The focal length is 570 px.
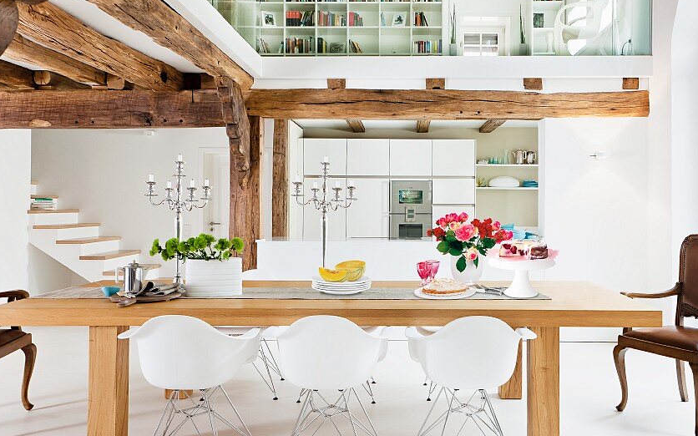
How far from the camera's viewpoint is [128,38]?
4146 millimetres

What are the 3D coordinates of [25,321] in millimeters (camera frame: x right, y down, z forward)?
(-1475, 475, 2702)

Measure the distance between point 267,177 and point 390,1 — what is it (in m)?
2.13

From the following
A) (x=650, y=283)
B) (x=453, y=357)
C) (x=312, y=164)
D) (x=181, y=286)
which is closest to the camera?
(x=453, y=357)

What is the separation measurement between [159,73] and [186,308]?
2.89m

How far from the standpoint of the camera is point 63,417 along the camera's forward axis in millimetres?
3440

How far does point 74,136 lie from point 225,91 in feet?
13.7

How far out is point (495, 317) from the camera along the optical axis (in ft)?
8.25

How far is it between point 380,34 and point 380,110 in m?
0.72

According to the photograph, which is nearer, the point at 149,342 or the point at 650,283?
the point at 149,342

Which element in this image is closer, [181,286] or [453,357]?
[453,357]

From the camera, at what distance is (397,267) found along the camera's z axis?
528cm

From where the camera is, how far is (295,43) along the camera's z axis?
549 cm

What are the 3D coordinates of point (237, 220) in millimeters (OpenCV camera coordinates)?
(-1064, 19, 5543)

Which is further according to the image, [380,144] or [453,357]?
[380,144]

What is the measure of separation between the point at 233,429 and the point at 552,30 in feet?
14.5

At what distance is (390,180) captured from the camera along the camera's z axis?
24.8 ft

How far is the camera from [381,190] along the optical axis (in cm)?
755

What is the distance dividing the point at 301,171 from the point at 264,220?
149 centimetres

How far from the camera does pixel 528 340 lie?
2817mm

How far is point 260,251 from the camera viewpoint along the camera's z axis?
5373 mm

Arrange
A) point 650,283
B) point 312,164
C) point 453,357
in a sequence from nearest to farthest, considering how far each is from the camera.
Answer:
1. point 453,357
2. point 650,283
3. point 312,164

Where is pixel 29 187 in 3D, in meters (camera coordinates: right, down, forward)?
(-3.63, -0.35, 6.72)
